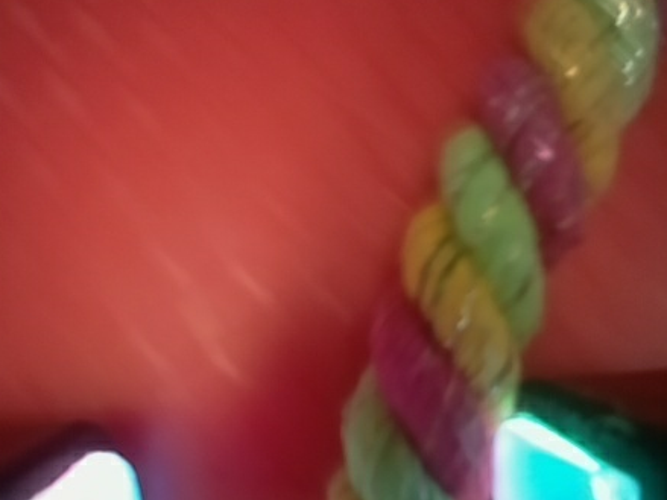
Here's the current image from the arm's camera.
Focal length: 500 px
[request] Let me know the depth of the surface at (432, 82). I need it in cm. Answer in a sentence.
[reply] The depth of the surface at (432, 82) is 7.4 cm.
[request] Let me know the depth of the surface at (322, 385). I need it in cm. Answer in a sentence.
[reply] The depth of the surface at (322, 385) is 6.7 cm.
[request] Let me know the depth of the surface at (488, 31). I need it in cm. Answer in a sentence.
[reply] The depth of the surface at (488, 31) is 7.5 cm.
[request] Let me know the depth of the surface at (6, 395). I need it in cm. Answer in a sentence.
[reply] The depth of the surface at (6, 395) is 6.2 cm.
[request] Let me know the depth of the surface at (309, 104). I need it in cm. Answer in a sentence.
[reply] The depth of the surface at (309, 104) is 7.3 cm.
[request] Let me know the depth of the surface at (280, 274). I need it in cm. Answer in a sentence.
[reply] The depth of the surface at (280, 274) is 6.9 cm.
